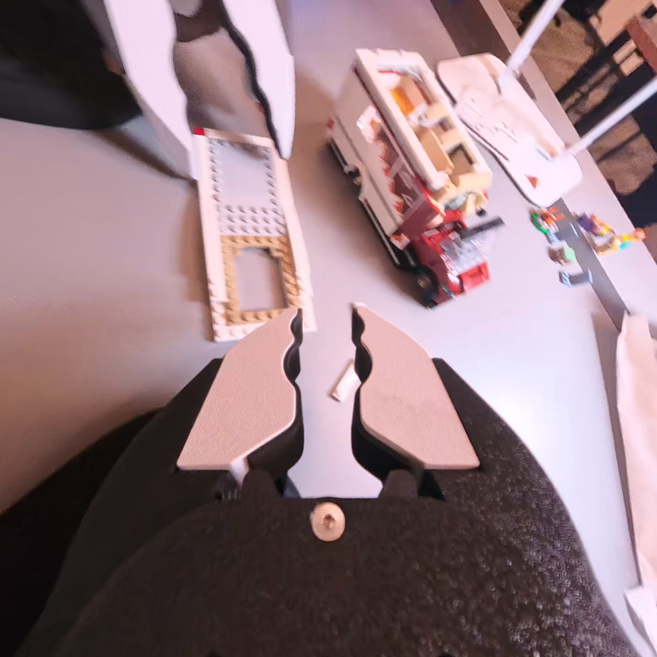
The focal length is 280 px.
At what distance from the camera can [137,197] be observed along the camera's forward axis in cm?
17.8

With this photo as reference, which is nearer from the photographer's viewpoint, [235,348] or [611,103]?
[235,348]

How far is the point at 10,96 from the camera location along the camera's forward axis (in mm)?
157

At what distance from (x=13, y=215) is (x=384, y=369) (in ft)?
0.709

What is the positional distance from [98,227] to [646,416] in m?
0.482

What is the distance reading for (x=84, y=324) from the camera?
0.492ft

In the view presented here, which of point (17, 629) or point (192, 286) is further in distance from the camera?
point (192, 286)

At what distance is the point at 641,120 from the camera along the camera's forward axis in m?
1.127

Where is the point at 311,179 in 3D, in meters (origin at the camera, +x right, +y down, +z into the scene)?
(-0.014, -0.125, 0.232)

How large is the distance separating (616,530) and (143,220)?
0.446 meters

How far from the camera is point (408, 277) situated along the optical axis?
0.782 feet

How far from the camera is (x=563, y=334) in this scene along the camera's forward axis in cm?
28.9

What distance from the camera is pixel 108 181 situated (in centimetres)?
17.5

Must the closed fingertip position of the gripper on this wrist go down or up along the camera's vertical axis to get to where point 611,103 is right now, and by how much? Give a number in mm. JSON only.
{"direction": "up", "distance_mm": 1062}

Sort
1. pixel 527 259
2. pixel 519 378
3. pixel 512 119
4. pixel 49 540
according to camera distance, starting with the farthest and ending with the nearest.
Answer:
1. pixel 512 119
2. pixel 527 259
3. pixel 519 378
4. pixel 49 540

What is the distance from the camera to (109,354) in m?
0.150

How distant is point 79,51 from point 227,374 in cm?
23.8

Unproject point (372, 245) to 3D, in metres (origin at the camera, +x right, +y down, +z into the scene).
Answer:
(0.037, -0.070, 0.235)

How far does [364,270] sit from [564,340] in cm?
23.3

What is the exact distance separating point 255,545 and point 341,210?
0.764 feet

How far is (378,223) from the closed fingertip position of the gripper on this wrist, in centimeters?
12.8

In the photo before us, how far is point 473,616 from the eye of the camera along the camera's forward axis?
4.0 centimetres

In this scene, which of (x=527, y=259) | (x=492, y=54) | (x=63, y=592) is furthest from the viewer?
(x=492, y=54)

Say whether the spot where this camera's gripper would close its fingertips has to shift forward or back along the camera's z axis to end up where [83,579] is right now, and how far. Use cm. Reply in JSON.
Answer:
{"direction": "back", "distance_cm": 9.8}

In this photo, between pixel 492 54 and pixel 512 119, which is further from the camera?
pixel 492 54

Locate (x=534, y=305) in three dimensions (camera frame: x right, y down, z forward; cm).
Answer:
(21.4, -2.4, 28.6)

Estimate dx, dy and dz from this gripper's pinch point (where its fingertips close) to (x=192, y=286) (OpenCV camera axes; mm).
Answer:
(-86, -18, 31)
